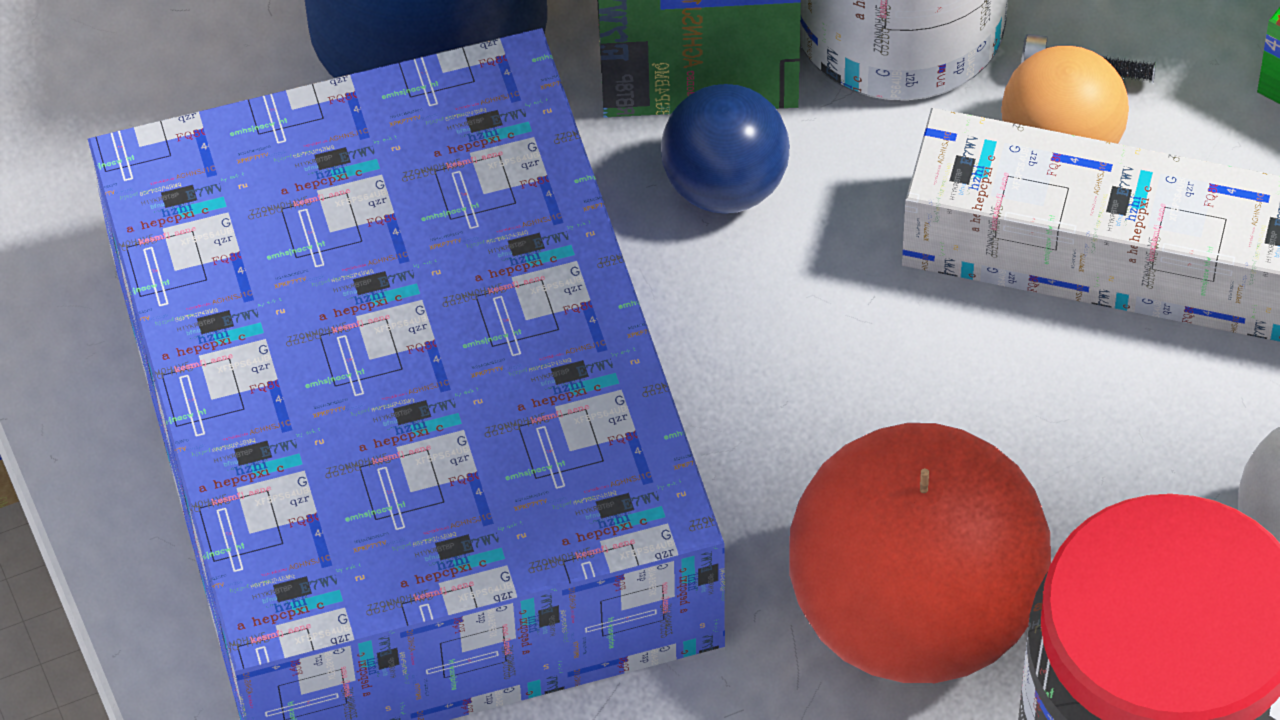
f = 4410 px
Q: distance between the ball located at <725, 148> and pixel <296, 233>? Answer: 15 cm.
how far away is the box located at <409, 392> from pixel <144, 687> Answer: 13 cm.
What's the range from the camera to the box located at <409, 392>? Answer: 138 cm.
how far away is pixel <889, 43> from pixel <1067, 329> Answer: 11 cm.
